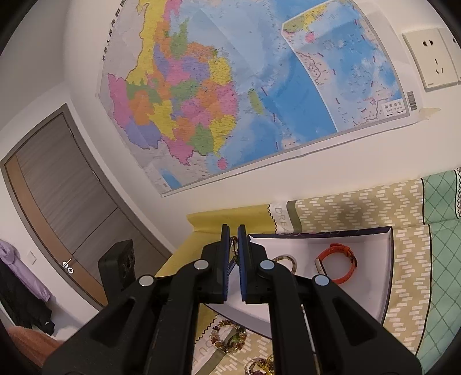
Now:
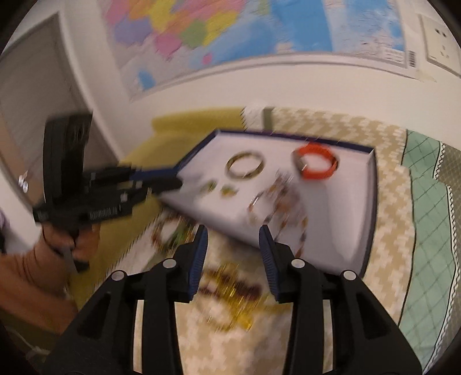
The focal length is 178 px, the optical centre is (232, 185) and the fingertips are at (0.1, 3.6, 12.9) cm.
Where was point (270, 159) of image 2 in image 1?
[300, 261]
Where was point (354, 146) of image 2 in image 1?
[373, 230]
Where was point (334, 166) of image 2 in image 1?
[354, 265]
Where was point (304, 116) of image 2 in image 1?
[325, 203]
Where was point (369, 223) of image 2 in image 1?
[385, 304]
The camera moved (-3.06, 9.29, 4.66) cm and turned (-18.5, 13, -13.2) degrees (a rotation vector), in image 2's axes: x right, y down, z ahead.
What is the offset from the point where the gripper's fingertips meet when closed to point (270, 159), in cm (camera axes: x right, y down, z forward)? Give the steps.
Match in image 1: (300, 261)
Lens distortion: too large to triangulate
Depth ≈ 27.5 cm
Right of the camera = (x − centre x) × depth / focal length = (270 − 232) × 27.5 / 178 = 5.9 cm
Down from the camera = (y − centre y) × depth / focal length = (159 − 185) × 27.5 / 178 = -4.0 cm
Offset = (right, down, depth) − fingertips = (5.9, -4.0, 27.5) − (0.1, 3.6, 12.9) = (5.8, -7.6, 14.6) cm
Would closing now pinch that exact spot? no
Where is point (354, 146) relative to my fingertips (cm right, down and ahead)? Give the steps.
Match in image 1: (373, 230)
Lens distortion: too large to triangulate
Depth ≈ 20.9 cm
Right of the camera ≈ 17.9 cm
Down from the camera ≈ -5.6 cm
Offset = (right, down, depth) − fingertips = (17.9, -5.6, 20.9) − (0.1, 3.6, 12.9) = (17.8, -9.2, 8.0) cm
Would closing now pinch that exact spot? no
